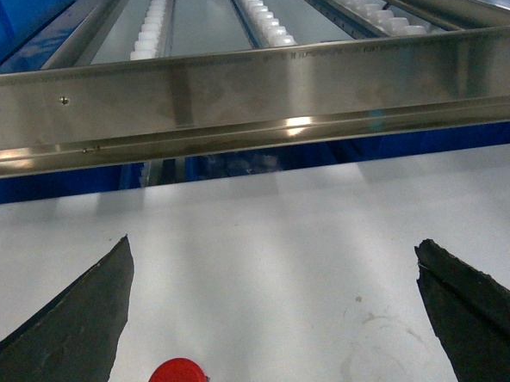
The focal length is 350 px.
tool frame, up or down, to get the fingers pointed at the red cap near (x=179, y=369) down
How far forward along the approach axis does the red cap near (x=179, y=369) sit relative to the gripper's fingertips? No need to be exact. about 2 inches
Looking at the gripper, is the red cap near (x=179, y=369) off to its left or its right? left
